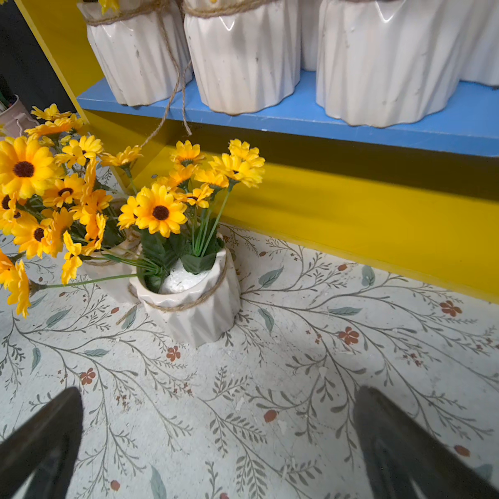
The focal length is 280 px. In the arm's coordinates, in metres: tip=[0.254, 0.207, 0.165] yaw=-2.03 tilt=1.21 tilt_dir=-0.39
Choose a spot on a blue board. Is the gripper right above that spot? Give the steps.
Blue board: pixel (491, 120)
Where the gripper would land: (264, 467)
Error right in the picture ≈ 0.165 m
Error up in the picture ≈ 0.142 m
Picture right, in the arm's axes = (cos(yaw), sin(yaw)) = (cos(-2.03), sin(-2.03)) = (-0.443, -0.896)
Picture up, in the arm's axes = (-sin(yaw), cos(yaw)) = (0.896, -0.443)
Move = error right × picture right + error up × picture up = 0.165 × (-0.443, -0.896) + 0.142 × (0.896, -0.443) = (0.054, -0.211) m
New position = tip + move = (0.254, 0.207) + (0.054, -0.211) = (0.308, -0.004) m
Distance to move = √(0.054² + (-0.211)²) = 0.218 m
Lined up (within 0.02 m)? 0.218 ≥ 0.02, so no
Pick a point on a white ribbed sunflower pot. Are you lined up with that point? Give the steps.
White ribbed sunflower pot: pixel (131, 49)
Where the gripper would land: (264, 467)
Error right in the picture ≈ -0.077 m
Error up in the picture ≈ 0.261 m
Picture right, in the arm's axes = (cos(yaw), sin(yaw)) = (cos(-2.03), sin(-2.03)) = (-0.443, -0.896)
Picture up, in the arm's axes = (-sin(yaw), cos(yaw)) = (0.896, -0.443)
Move = error right × picture right + error up × picture up = -0.077 × (-0.443, -0.896) + 0.261 × (0.896, -0.443) = (0.268, -0.047) m
New position = tip + move = (0.254, 0.207) + (0.268, -0.047) = (0.522, 0.160) m
Distance to move = √(0.268² + (-0.047)²) = 0.272 m
Lined up (within 0.02 m)? 0.272 ≥ 0.02, so no
